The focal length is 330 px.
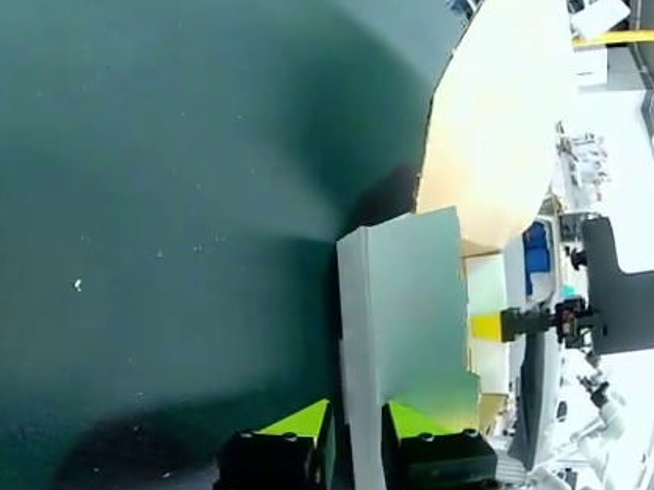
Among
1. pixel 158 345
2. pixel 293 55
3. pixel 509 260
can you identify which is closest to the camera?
pixel 158 345

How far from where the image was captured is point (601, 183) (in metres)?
3.302

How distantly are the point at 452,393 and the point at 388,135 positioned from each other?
16.7 cm

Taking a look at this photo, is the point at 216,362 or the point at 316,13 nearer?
the point at 216,362

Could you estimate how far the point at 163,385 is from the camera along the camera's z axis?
0.287 ft

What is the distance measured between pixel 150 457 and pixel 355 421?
0.086m

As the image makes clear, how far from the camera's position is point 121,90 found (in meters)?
0.086

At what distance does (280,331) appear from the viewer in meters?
0.126

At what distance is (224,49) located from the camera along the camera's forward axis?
0.119m

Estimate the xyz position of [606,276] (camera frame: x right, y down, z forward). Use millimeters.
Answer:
(211, 17, 184)

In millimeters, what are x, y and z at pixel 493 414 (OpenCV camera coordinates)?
(138, 139, 224)

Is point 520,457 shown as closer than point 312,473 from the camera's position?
No

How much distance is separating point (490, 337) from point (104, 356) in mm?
285

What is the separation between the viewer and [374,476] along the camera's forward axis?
0.363 ft

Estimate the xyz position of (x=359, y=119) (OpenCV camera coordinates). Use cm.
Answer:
(1.8, -7.5, 18.7)

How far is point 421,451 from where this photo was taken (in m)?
0.067

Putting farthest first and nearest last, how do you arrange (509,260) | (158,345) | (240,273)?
(509,260) > (240,273) > (158,345)

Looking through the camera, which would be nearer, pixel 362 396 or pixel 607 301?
pixel 362 396

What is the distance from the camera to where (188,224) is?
103mm

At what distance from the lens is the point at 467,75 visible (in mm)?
102

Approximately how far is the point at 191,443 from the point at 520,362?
63.0cm

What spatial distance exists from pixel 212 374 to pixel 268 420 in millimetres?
32

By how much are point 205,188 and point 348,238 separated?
62 millimetres
